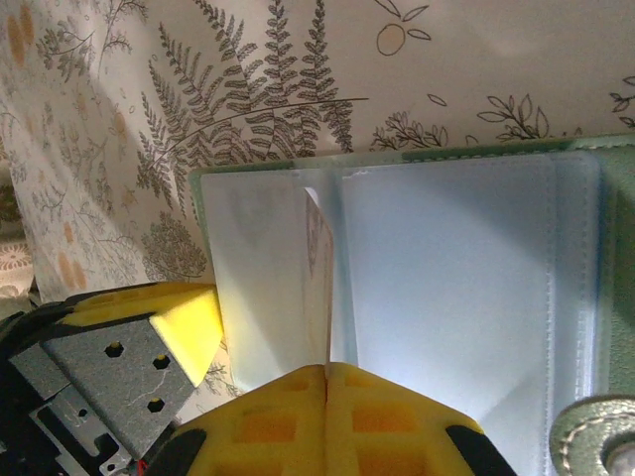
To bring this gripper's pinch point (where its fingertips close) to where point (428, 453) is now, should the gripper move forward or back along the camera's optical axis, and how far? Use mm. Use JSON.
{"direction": "back", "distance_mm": 36}

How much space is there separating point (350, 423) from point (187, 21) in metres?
0.165

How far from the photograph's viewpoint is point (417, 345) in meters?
0.108

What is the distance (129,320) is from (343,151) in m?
0.101

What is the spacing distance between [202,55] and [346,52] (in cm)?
7.5

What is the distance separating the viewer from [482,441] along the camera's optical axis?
0.194 ft

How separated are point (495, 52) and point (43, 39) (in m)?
0.322

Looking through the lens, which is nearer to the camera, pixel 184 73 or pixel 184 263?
pixel 184 73

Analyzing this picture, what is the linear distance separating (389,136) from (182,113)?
0.111 metres

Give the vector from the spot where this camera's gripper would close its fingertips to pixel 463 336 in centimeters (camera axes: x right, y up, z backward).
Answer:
(3.5, 1.1, -0.4)

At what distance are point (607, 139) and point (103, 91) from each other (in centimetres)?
24.9

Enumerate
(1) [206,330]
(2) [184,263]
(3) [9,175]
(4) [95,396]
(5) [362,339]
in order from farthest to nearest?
(3) [9,175], (2) [184,263], (1) [206,330], (4) [95,396], (5) [362,339]

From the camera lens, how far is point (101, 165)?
9.99 inches

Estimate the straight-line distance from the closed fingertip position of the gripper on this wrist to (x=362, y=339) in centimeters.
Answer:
3.0

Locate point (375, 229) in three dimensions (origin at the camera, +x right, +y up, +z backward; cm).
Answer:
(1.5, 0.2, -10.9)

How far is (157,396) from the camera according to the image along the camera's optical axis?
0.151 meters

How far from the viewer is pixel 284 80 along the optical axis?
0.131m

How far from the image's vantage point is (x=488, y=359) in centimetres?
9.4

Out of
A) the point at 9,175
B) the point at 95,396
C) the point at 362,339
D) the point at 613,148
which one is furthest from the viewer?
the point at 9,175

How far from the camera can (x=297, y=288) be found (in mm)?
135

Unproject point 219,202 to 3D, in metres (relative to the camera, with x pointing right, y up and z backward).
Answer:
(-0.040, 0.014, -0.155)

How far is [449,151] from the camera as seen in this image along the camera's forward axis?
99 mm

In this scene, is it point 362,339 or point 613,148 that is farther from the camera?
point 362,339

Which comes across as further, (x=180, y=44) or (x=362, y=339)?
(x=180, y=44)

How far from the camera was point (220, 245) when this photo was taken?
16.0 centimetres

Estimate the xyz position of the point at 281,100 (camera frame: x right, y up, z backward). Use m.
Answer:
(-0.014, 0.047, -0.134)

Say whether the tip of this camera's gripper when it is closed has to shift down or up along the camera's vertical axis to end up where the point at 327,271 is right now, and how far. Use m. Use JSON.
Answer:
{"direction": "up", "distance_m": 0.025}
